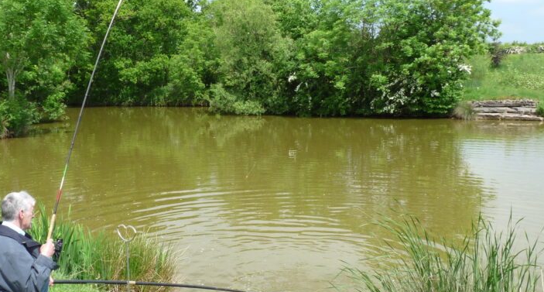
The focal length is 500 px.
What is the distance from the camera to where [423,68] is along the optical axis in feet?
95.2

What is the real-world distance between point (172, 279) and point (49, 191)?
260 inches

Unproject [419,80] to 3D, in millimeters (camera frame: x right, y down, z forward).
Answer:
(8252, -3716, 28507)

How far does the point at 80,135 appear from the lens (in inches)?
899

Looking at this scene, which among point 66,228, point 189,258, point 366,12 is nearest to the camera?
point 66,228

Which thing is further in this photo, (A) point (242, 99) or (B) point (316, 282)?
(A) point (242, 99)

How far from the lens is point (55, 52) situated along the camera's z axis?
21.9 metres

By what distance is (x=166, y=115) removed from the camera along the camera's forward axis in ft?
112

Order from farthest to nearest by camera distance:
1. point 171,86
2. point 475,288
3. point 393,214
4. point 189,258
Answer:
1. point 171,86
2. point 393,214
3. point 189,258
4. point 475,288

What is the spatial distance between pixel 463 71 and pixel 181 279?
26205 mm

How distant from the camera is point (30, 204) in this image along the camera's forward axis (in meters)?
4.12

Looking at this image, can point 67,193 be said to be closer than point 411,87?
Yes

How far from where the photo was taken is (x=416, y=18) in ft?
93.1

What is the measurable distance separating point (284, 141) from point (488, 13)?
14863mm

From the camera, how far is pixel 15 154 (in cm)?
1729

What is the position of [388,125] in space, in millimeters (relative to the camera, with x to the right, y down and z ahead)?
(6293, -1140, 27331)

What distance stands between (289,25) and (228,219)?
2759cm

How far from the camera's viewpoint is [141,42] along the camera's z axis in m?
40.2

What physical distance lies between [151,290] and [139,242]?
2.01 ft

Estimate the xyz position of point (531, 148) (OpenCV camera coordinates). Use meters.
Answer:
(9.17, 0.07, 18.30)

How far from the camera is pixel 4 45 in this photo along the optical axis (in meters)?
19.8

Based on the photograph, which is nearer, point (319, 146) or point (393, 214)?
point (393, 214)

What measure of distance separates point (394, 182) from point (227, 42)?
22.2 meters
